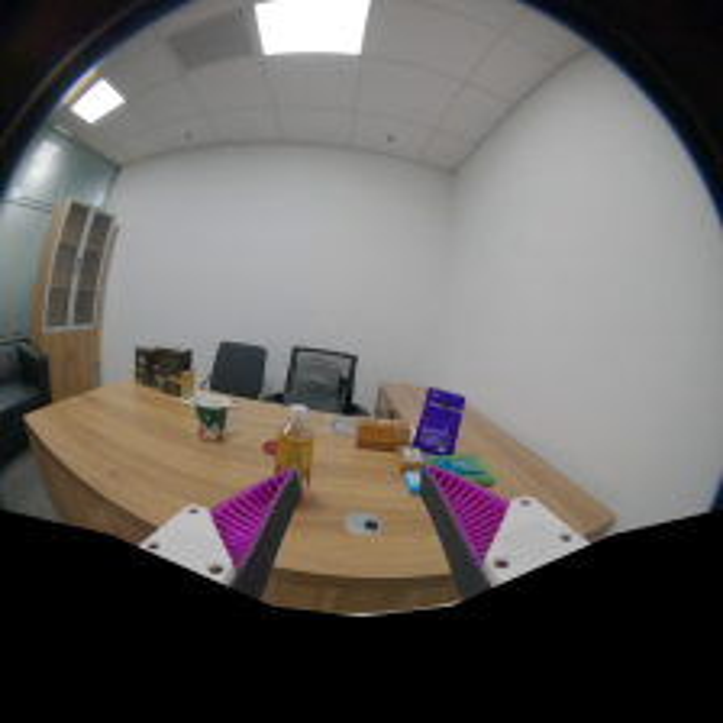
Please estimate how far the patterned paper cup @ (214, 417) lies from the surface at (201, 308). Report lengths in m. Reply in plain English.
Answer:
The patterned paper cup @ (214, 417) and the surface at (201, 308) are 1.68 m apart.
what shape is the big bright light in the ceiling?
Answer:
roughly rectangular
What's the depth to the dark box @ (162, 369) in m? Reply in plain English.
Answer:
The dark box @ (162, 369) appears at a camera distance of 0.81 m.
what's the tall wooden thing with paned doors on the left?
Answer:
a cabinet
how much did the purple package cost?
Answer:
can't tell from the photo
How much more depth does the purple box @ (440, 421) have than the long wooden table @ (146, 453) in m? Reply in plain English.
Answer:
From the camera, the purple box @ (440, 421) is more distant than the long wooden table @ (146, 453) by 0.32 m.
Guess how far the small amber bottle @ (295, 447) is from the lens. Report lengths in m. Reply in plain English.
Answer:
The distance between the camera and the small amber bottle @ (295, 447) comes out to 0.45 m.
